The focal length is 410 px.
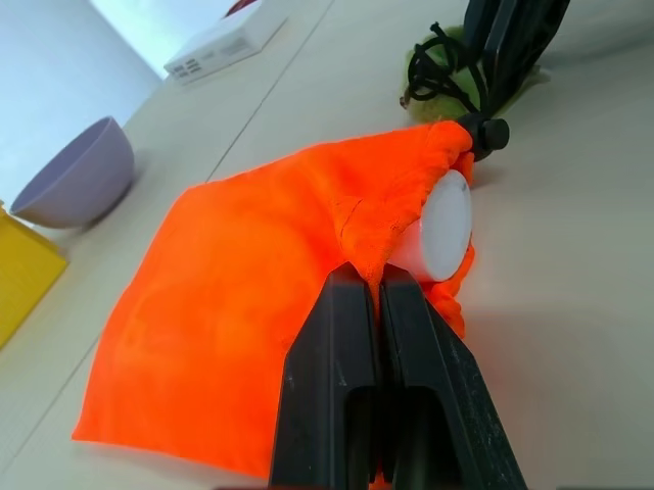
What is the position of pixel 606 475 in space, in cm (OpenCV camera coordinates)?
(6.1, 5.0, 8.6)

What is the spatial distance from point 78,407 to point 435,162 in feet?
0.777

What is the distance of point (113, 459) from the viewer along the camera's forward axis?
185 millimetres

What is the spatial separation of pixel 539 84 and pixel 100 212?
402 mm

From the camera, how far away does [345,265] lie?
0.092 m

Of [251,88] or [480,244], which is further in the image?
[251,88]

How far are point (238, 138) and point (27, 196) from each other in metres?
0.269

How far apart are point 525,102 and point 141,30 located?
0.990 metres

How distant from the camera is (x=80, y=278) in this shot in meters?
0.357

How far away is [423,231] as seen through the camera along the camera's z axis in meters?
0.106

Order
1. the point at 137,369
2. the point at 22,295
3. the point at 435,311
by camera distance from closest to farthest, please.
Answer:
the point at 435,311
the point at 137,369
the point at 22,295

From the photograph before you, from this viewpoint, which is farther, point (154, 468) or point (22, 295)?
point (22, 295)

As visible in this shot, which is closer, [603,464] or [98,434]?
[603,464]

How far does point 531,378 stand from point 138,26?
3.517 ft

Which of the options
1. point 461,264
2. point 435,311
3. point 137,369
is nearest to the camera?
point 435,311

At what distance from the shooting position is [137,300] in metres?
0.205

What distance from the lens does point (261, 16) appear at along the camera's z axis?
1.600 feet

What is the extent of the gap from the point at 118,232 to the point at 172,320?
23.7 cm

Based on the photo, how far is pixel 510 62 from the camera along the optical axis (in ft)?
0.517

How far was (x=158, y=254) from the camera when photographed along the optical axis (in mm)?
224

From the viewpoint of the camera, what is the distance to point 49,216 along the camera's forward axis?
381 millimetres

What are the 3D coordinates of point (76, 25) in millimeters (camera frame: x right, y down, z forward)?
(-517, -460, 820)

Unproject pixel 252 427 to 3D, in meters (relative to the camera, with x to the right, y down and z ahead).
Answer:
(-0.024, 0.060, 0.133)
